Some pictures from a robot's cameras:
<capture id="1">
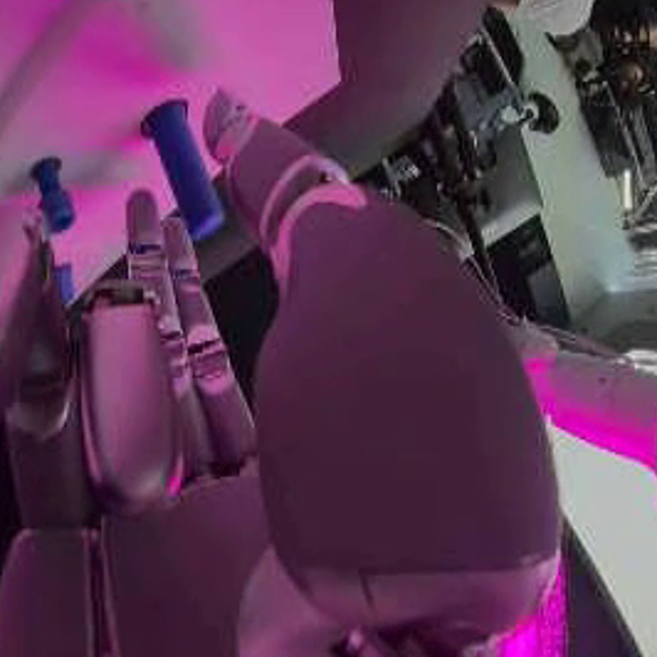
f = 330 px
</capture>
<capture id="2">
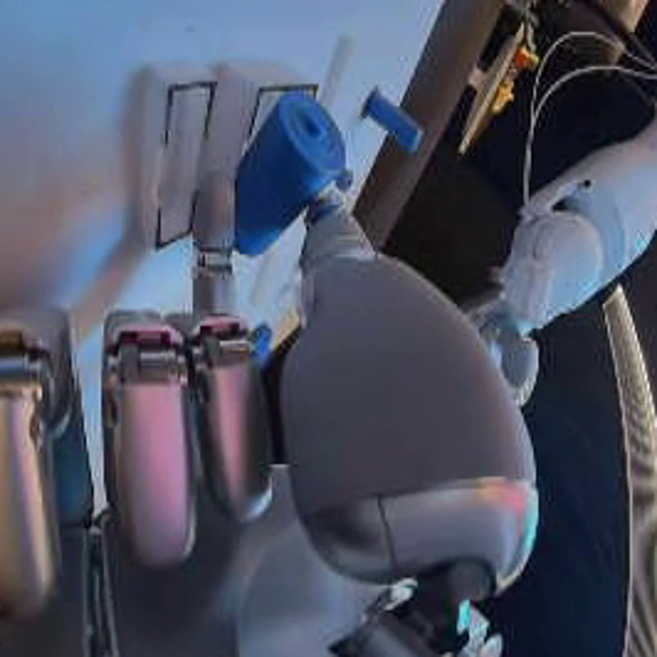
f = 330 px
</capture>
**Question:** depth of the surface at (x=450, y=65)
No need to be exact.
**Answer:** approx. 38 cm

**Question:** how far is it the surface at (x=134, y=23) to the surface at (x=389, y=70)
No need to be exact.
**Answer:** approx. 21 cm

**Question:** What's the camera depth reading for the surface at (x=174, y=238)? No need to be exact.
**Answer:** approx. 12 cm

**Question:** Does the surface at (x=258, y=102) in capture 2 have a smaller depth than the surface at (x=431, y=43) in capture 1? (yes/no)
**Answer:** yes

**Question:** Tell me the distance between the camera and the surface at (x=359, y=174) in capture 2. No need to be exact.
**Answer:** approx. 30 cm

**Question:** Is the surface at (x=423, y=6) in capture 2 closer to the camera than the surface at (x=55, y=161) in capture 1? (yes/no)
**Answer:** no

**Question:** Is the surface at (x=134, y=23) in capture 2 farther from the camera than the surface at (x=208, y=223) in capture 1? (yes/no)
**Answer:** no

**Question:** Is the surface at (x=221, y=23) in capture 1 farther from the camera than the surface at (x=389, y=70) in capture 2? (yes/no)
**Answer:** no

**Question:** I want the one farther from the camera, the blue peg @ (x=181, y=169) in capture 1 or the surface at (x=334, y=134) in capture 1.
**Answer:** the surface at (x=334, y=134) in capture 1

